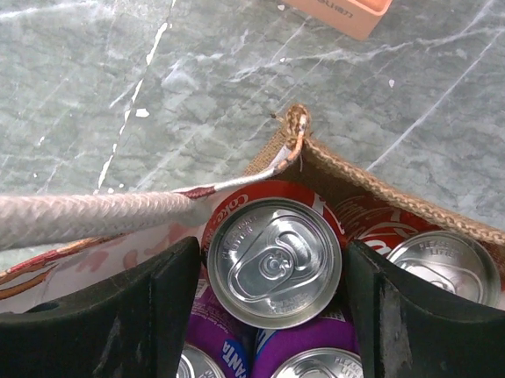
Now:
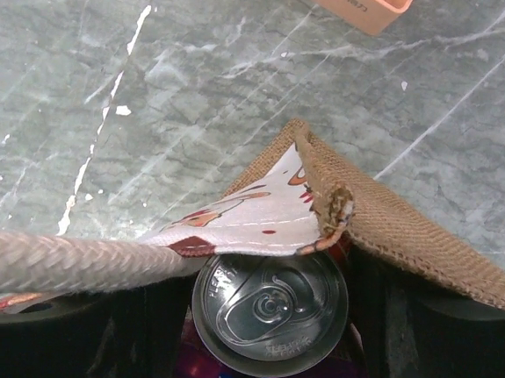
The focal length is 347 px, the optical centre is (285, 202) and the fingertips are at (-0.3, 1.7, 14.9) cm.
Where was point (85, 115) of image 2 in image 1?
[109, 118]
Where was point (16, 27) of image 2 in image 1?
[54, 46]
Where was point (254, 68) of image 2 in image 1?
[256, 73]
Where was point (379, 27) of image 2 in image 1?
[366, 32]
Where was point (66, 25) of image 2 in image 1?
[95, 42]
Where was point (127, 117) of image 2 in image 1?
[146, 119]
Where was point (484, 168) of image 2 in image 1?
[471, 156]
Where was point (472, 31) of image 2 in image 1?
[449, 33]
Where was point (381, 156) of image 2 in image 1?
[374, 147]
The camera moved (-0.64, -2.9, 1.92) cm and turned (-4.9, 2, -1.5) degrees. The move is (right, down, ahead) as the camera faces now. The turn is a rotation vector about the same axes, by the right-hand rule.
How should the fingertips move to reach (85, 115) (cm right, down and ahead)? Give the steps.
In image 1: (109, 118)
Lens distortion: small
Corrected for the turn = (109, 118) rotated by (4.9, -2, 1.5) degrees = (91, 79)
Disparity in y = 79 - 115 = -36 px
Pixels from centre = 79 - 202 = -123 px
Depth = (focal length × move down - pixels from centre × move ahead) / disparity = (347 × (-2.9) - (-123) × 1.92) / (-36) = (-1006.3 - (-236.16)) / (-36) = -770.14 / (-36) = 21.4 cm
Right of the camera ≈ -12.5 cm
Down from the camera ≈ -5.5 cm
Offset = (right, down, depth) - fingertips = (-12.5, -5.5, 21.4) - (-0.3, 1.7, 14.9) = (-12.2, -7.2, 6.5) cm
Between the fingers? no
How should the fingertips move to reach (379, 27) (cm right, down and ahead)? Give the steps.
In image 1: (366, 32)
Lens distortion: small
Corrected for the turn = (366, 32) rotated by (4.9, -2, 1.5) degrees = (362, -3)
Disparity in y = -3 - 27 = -30 px
Pixels from centre = -3 - 202 = -205 px
Depth = (focal length × move down - pixels from centre × move ahead) / disparity = (347 × (-2.9) - (-205) × 1.92) / (-30) = (-1006.3 - (-393.6)) / (-30) = -612.7 / (-30) = 20.4 cm
Right of the camera ≈ 5.6 cm
Down from the camera ≈ -10.4 cm
Offset = (right, down, depth) - fingertips = (5.6, -10.4, 20.4) - (-0.3, 1.7, 14.9) = (5.9, -12.1, 5.5) cm
Between the fingers? no
